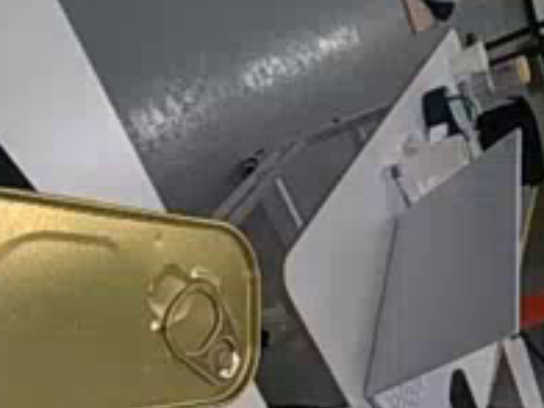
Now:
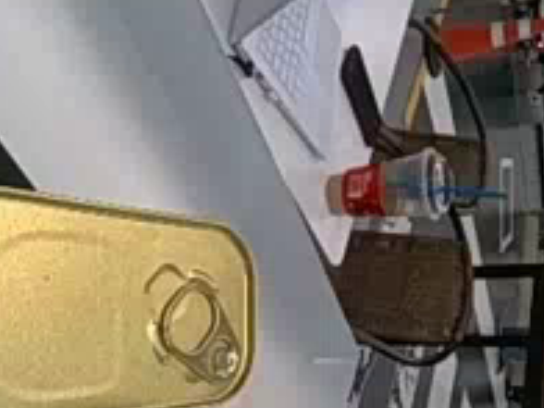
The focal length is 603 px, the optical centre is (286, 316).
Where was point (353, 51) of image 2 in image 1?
[458, 374]
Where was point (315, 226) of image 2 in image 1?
out of view
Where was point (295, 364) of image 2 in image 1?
out of view
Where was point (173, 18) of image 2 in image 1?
out of view
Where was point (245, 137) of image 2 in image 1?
out of view
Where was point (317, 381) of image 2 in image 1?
out of view
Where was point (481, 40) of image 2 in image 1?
out of view
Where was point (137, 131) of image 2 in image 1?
out of view
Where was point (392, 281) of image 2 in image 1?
out of view
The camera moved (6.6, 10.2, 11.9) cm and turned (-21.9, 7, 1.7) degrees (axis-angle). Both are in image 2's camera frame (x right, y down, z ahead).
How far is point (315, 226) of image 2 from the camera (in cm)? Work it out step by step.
Same point in image 1: out of view, so can't triangulate
Depth: about 84.0 cm
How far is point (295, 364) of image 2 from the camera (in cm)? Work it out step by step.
Same point in image 1: out of view, so can't triangulate
Depth: about 45.2 cm
